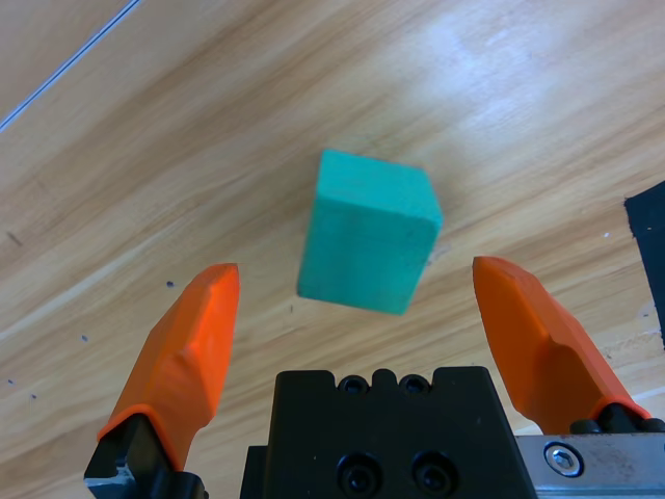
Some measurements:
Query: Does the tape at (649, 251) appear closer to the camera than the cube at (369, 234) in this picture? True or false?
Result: False
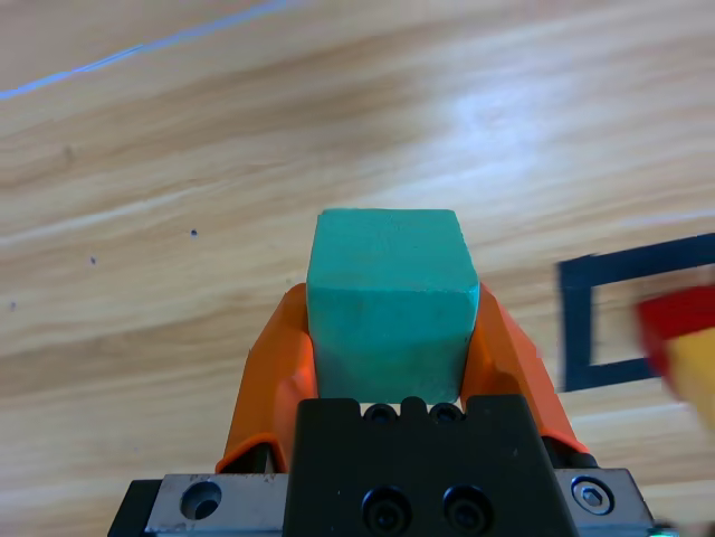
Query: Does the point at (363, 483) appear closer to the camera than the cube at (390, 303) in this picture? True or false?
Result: True
